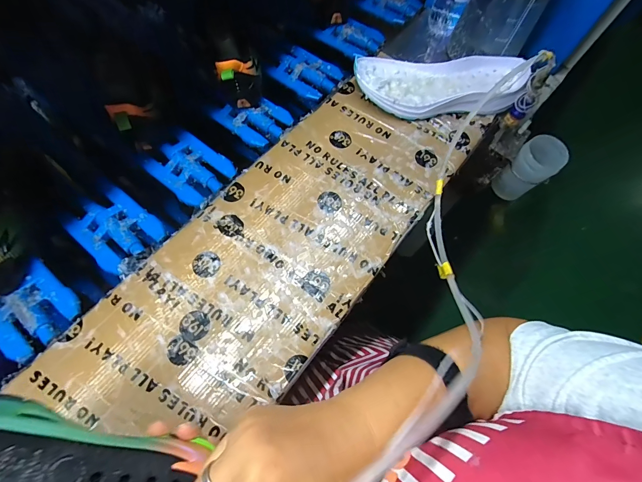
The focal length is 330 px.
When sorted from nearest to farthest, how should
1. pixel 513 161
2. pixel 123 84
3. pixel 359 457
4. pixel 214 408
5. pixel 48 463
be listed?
pixel 359 457, pixel 48 463, pixel 214 408, pixel 123 84, pixel 513 161

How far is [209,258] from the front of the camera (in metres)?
0.41

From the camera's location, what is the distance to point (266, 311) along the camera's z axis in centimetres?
39.3

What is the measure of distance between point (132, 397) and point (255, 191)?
0.925 feet

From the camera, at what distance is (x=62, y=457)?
8.35 inches

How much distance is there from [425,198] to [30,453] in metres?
0.47

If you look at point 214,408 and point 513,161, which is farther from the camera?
point 513,161

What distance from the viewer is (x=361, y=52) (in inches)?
25.32

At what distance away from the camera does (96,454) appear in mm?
217

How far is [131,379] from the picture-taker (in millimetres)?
357

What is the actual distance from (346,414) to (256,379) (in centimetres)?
18.2

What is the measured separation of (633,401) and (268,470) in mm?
208

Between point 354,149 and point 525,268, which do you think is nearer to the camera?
point 354,149

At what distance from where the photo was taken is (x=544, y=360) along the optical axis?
248mm

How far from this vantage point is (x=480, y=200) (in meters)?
1.29

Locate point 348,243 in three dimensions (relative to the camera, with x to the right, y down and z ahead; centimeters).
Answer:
(3.7, 0.4, 43.3)

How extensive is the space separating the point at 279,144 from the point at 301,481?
423mm

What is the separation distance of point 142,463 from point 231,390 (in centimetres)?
13.4

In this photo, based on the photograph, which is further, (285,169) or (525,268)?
(525,268)

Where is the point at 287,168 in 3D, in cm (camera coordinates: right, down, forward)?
(-4.8, -10.6, 47.2)

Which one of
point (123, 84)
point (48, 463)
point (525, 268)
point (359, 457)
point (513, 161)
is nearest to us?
point (359, 457)

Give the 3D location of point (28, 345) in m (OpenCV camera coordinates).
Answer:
(-0.364, 0.129, 0.405)

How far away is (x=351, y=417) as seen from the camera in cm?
21.0
